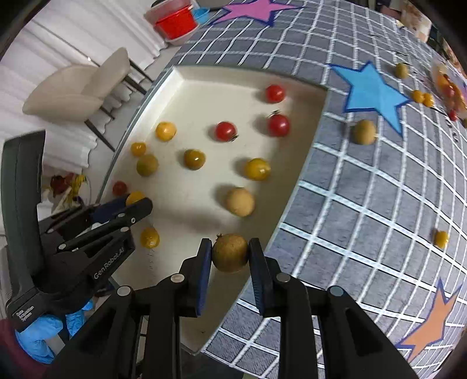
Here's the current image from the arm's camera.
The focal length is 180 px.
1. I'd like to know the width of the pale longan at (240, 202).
Looks like 2.6 cm.
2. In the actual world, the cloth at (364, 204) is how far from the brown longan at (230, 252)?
Just about 13.2 cm.
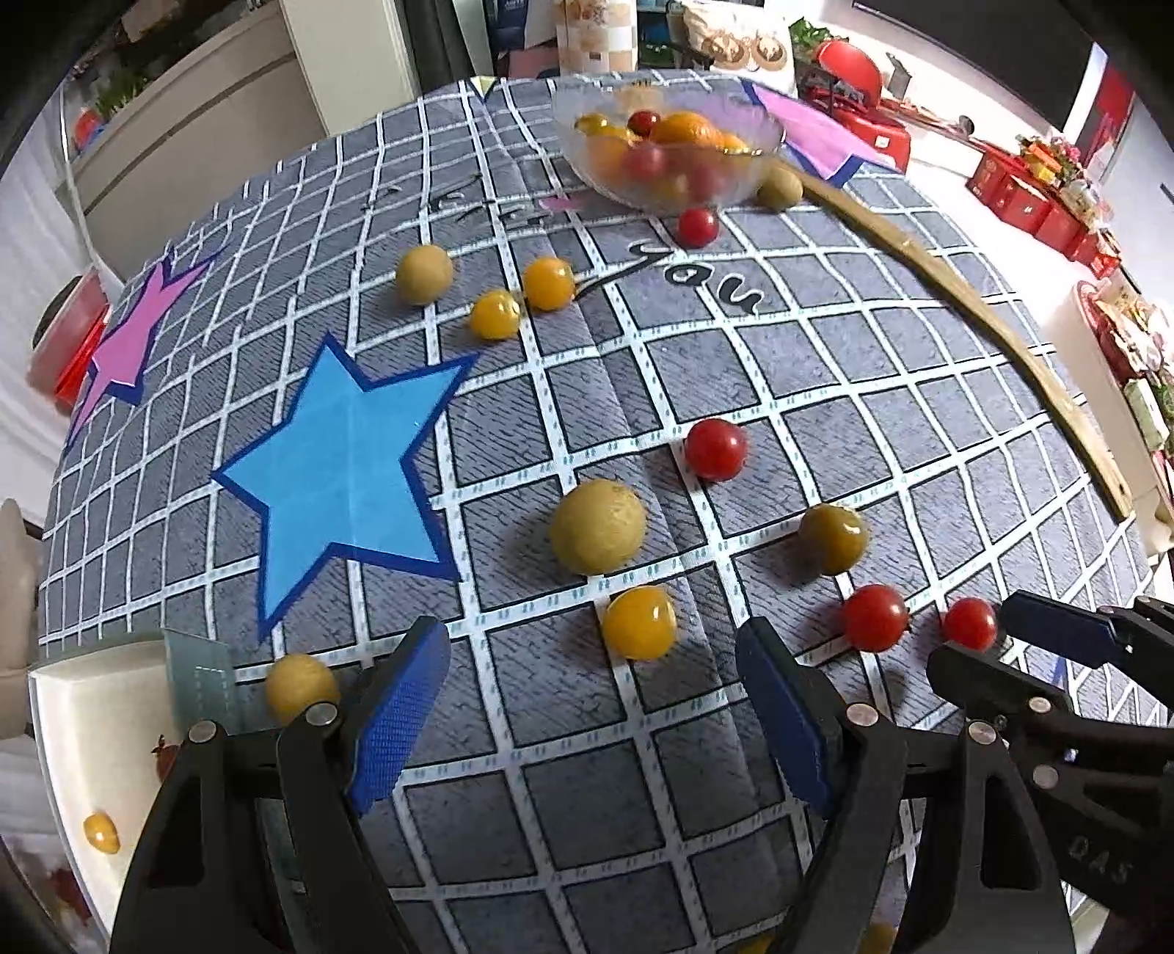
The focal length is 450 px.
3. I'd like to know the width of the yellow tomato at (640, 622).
Looks like 2.0 cm.
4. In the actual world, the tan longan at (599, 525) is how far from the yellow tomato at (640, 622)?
Just about 2.7 cm.
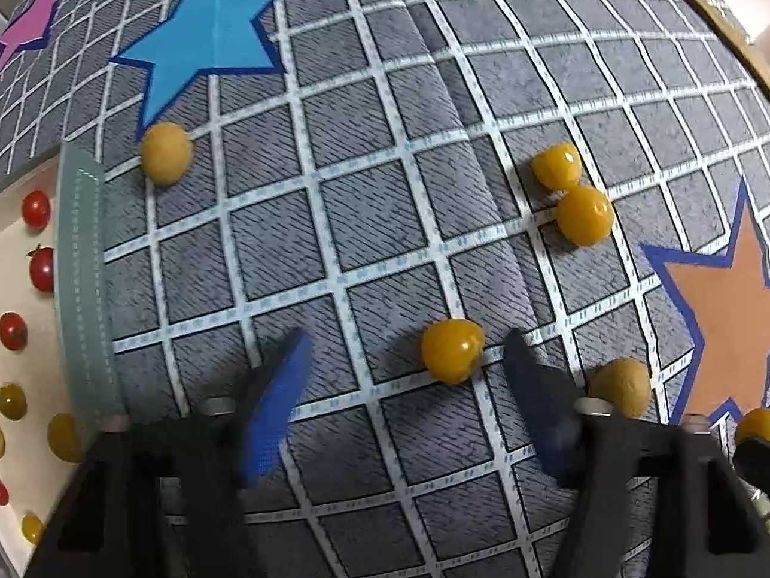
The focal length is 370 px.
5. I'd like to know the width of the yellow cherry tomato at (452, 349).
Looks like 2.1 cm.
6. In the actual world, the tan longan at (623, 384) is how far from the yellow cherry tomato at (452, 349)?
Just about 6.4 cm.
